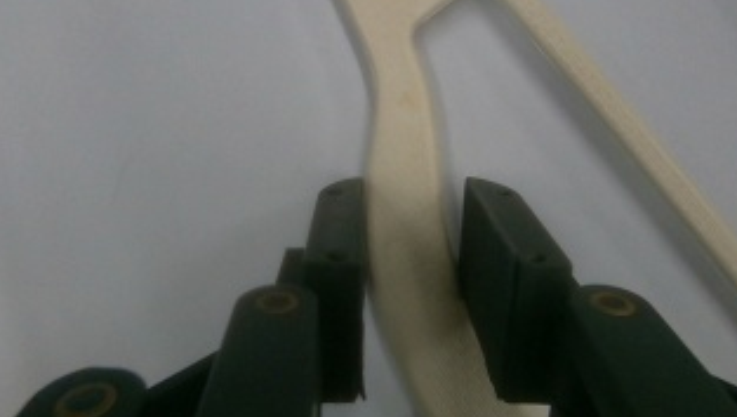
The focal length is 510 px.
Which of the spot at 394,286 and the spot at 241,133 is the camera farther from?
the spot at 241,133
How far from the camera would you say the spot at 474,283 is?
8.4 centimeters
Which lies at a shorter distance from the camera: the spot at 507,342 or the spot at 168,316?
the spot at 507,342
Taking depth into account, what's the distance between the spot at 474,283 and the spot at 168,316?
6.7 centimeters
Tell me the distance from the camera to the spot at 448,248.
9.2 centimeters
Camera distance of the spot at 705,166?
11.1 centimeters
